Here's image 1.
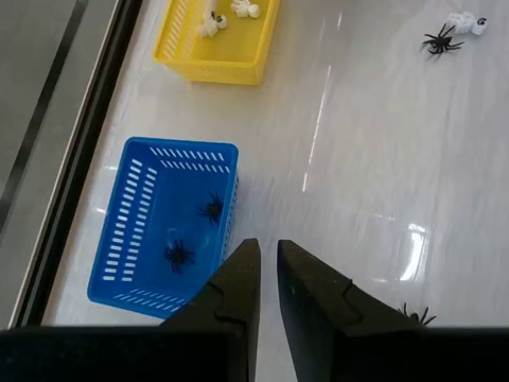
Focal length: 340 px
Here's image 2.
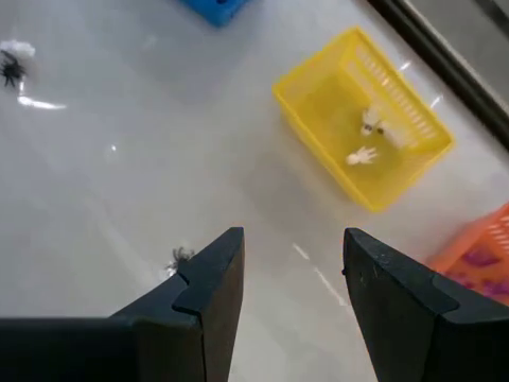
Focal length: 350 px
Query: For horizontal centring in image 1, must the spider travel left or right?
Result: right
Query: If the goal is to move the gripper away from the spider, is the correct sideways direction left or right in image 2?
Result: right
